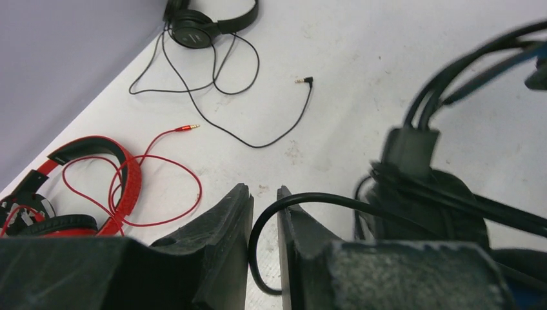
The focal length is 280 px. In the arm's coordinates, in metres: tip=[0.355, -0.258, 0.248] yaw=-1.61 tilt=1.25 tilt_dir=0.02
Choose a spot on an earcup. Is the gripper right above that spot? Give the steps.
Earcup: pixel (75, 221)
Going straight down, the gripper lands at: (296, 234)
Error right in the picture ≈ -0.281 m
Error up in the picture ≈ 0.009 m
Picture right, in the arm's axes = (cos(yaw), sin(yaw)) = (cos(-1.61), sin(-1.61)) = (-0.039, -0.999)
Picture up, in the arm's axes = (-sin(yaw), cos(yaw)) = (0.999, -0.039)
Move = error right × picture right + error up × picture up = -0.281 × (-0.039, -0.999) + 0.009 × (0.999, -0.039) = (0.020, 0.280) m
Target = tip + move = (0.355, -0.258) + (0.020, 0.280) = (0.375, 0.022) m
Distance to move = √(0.020² + 0.280²) = 0.281 m
Lined up (within 0.02 m)? 0.281 ≥ 0.02, so no
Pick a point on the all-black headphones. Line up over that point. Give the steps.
All-black headphones: pixel (196, 30)
Going straight down, the gripper lands at: (296, 234)
Error right in the picture ≈ -0.150 m
Error up in the picture ≈ 0.307 m
Picture right, in the arm's axes = (cos(yaw), sin(yaw)) = (cos(-1.61), sin(-1.61)) = (-0.039, -0.999)
Picture up, in the arm's axes = (-sin(yaw), cos(yaw)) = (0.999, -0.039)
Move = error right × picture right + error up × picture up = -0.150 × (-0.039, -0.999) + 0.307 × (0.999, -0.039) = (0.313, 0.138) m
Target = tip + move = (0.355, -0.258) + (0.313, 0.138) = (0.668, -0.120) m
Distance to move = √(0.313² + 0.138²) = 0.342 m
Lined up before the move (within 0.02 m)? 0.342 ≥ 0.02, so no
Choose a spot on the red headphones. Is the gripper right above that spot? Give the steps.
Red headphones: pixel (40, 225)
Going straight down, the gripper lands at: (296, 234)
Error right in the picture ≈ -0.306 m
Error up in the picture ≈ 0.001 m
Picture right, in the arm's axes = (cos(yaw), sin(yaw)) = (cos(-1.61), sin(-1.61)) = (-0.039, -0.999)
Picture up, in the arm's axes = (-sin(yaw), cos(yaw)) = (0.999, -0.039)
Move = error right × picture right + error up × picture up = -0.306 × (-0.039, -0.999) + 0.001 × (0.999, -0.039) = (0.013, 0.306) m
Target = tip + move = (0.355, -0.258) + (0.013, 0.306) = (0.368, 0.048) m
Distance to move = √(0.013² + 0.306²) = 0.306 m
Lined up (within 0.02 m)? 0.306 ≥ 0.02, so no
